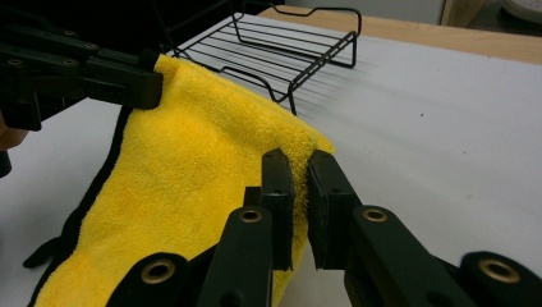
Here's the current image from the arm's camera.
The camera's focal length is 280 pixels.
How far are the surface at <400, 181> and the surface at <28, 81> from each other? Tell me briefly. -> Straight line: 23.0 cm.
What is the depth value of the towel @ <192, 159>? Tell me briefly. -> Estimated at 15.6 cm.
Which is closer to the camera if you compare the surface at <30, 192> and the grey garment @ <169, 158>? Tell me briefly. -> I'd need a view that shows the grey garment, and this one doesn't.
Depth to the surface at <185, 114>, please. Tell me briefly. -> 16.2 cm from the camera.
